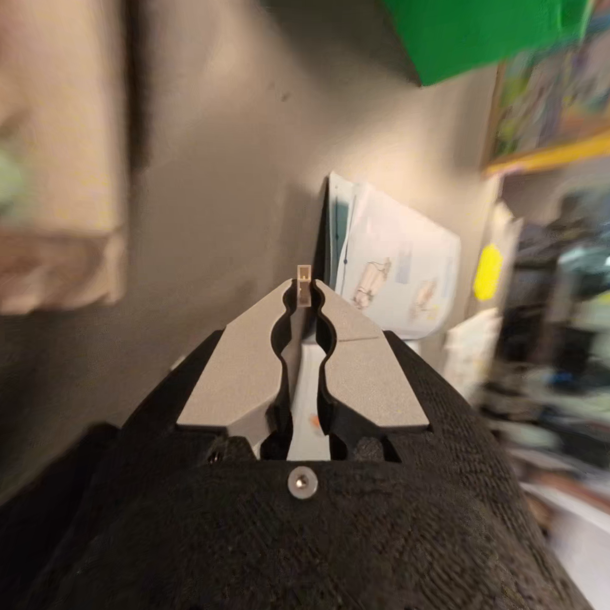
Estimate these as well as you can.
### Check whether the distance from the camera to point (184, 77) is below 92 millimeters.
nope

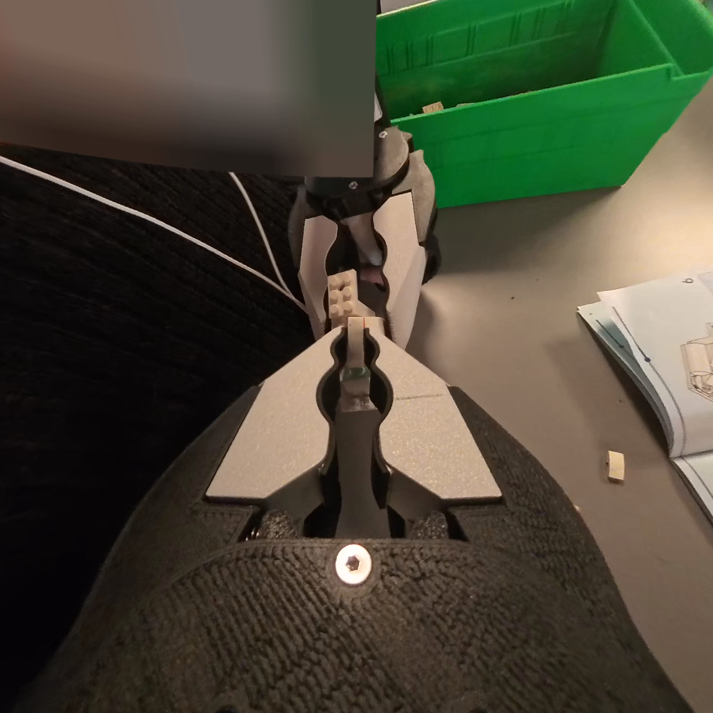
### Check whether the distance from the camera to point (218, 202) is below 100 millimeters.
nope

